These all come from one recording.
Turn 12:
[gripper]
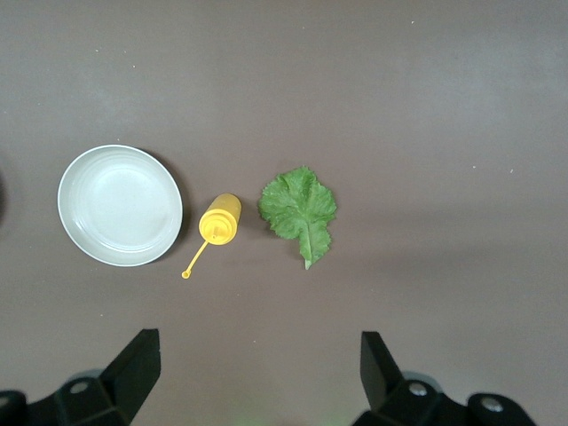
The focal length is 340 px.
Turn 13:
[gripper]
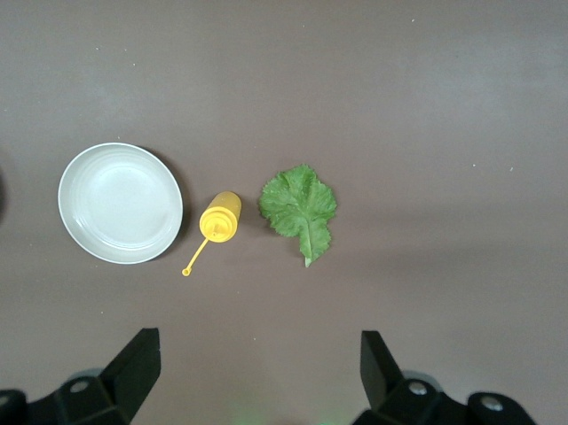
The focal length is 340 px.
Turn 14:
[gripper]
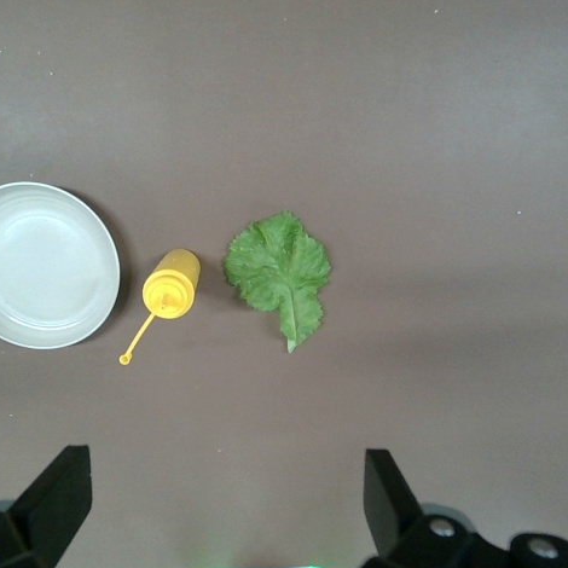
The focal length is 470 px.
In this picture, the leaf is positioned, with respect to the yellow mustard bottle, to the right.
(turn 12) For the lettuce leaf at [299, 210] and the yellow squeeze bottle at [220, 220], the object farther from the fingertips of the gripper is the lettuce leaf.
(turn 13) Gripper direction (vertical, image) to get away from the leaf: down.
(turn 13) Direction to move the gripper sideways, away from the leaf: left.
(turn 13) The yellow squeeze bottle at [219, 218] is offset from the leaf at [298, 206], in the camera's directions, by 10.3 cm to the left, 1.9 cm down and 11.7 cm back.
